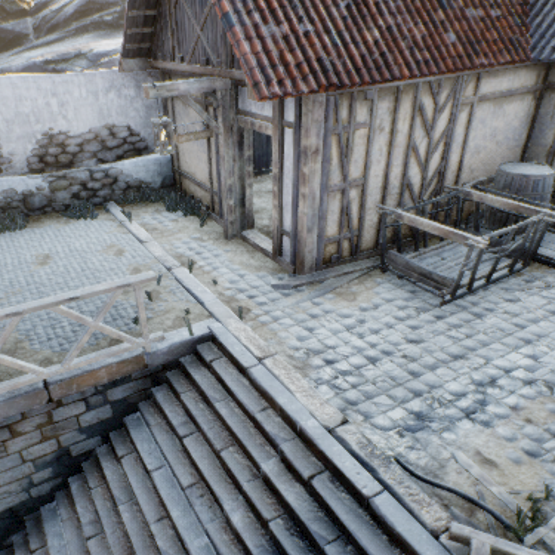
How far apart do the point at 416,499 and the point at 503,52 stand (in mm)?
7502

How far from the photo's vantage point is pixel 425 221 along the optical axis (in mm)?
7634

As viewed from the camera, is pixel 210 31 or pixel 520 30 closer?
pixel 210 31

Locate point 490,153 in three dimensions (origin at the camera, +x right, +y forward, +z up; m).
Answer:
(3.91, 9.72, 2.26)

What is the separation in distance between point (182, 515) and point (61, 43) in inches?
879

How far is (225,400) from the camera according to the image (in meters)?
6.05

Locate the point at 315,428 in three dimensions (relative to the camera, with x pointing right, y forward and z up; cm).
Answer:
(40, 517, -168)

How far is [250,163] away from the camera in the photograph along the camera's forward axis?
927cm

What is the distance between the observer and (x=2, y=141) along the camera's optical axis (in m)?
10.6

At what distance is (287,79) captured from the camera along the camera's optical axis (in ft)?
21.9

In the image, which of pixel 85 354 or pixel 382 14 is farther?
pixel 382 14

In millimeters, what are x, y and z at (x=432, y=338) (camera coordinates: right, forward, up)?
(2094, 6789, -873)

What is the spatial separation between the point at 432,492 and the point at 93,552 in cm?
421

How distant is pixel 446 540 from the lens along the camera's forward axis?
404 cm

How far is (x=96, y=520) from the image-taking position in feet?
19.5

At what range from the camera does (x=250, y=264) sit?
28.9ft

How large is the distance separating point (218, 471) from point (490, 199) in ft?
20.8

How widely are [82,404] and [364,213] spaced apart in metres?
5.54

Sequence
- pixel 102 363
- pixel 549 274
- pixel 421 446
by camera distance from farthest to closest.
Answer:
1. pixel 549 274
2. pixel 102 363
3. pixel 421 446

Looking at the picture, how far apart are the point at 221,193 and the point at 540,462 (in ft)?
24.0

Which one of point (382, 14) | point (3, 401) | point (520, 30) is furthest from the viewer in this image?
point (520, 30)

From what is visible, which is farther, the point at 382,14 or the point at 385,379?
the point at 382,14

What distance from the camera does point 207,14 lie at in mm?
8215
